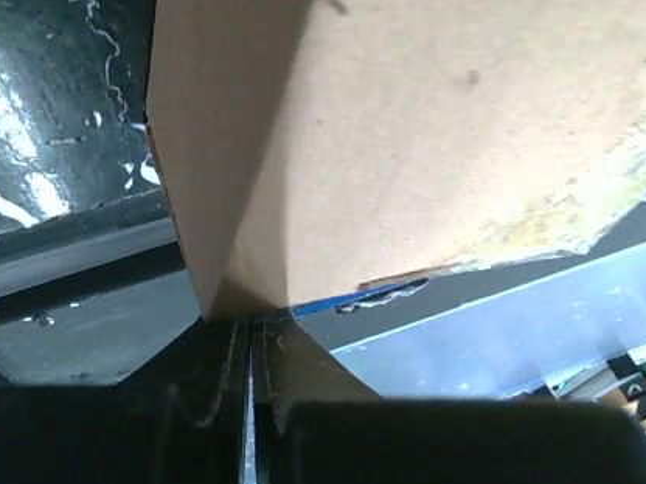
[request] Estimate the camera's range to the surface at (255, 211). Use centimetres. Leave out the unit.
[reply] 8.7
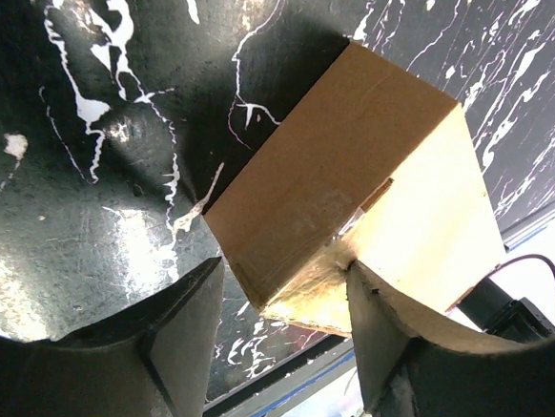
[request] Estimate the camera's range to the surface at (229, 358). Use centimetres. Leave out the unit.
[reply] 26.2
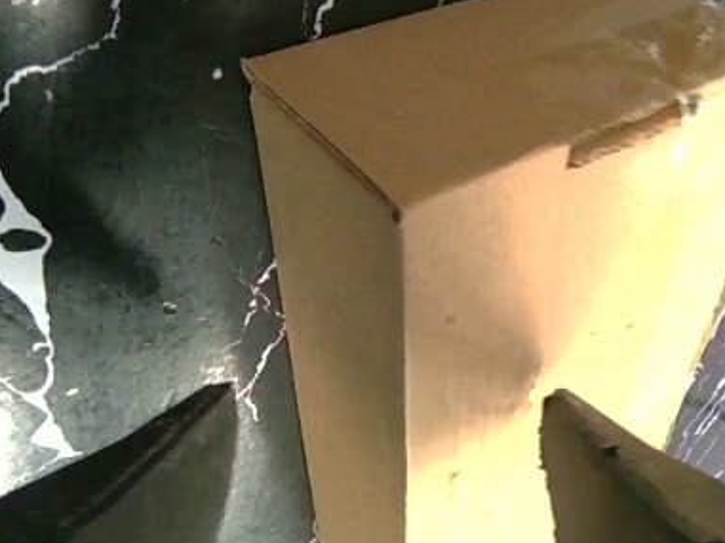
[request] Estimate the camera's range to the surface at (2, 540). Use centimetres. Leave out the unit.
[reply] 7.2
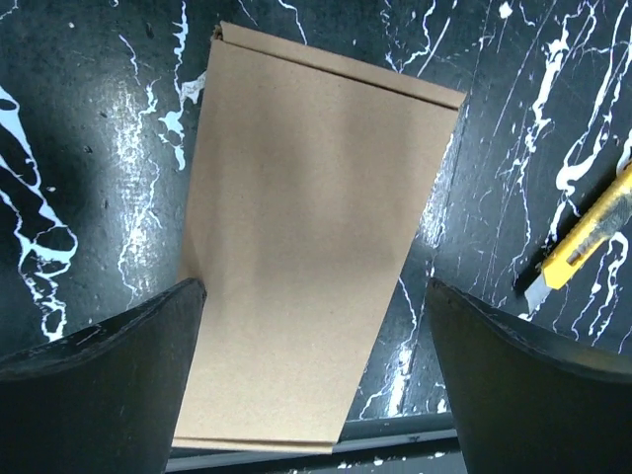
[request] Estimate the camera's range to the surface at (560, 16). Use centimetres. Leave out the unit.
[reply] 18.8
